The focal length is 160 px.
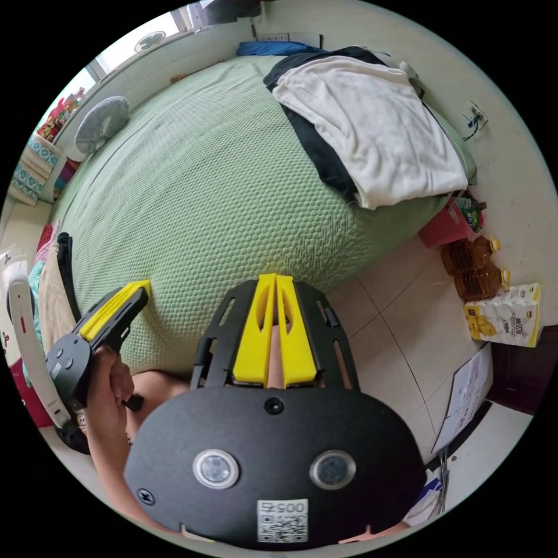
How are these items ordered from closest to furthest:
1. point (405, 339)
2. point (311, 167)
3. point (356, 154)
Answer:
point (356, 154) < point (311, 167) < point (405, 339)

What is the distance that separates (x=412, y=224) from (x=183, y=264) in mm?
346

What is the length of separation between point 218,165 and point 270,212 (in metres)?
0.114

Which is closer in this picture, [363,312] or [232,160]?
[232,160]

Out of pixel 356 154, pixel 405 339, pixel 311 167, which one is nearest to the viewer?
pixel 356 154

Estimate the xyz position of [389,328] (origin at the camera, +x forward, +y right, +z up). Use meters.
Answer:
(0.576, 0.458, -0.192)

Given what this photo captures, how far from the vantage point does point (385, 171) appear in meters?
0.120

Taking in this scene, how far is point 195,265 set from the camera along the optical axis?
0.584ft

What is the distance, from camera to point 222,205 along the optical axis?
0.178 metres

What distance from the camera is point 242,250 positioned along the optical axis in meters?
0.173

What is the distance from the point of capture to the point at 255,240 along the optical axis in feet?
0.565

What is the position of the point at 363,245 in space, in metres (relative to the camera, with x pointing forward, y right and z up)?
(0.190, 0.107, 0.048)

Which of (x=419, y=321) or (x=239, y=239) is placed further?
(x=419, y=321)

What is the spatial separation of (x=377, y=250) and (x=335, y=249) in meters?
0.075

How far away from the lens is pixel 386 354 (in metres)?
0.562

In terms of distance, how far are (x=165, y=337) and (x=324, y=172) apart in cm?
29.9

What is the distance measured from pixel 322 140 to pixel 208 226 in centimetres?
17.5

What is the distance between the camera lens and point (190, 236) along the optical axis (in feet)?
0.590

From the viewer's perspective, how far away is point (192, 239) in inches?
7.06

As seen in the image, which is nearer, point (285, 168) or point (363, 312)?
point (285, 168)

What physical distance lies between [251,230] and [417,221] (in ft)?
0.889

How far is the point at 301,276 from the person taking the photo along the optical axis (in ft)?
0.592

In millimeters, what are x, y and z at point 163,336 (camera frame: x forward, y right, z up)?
(188, -166, -76)
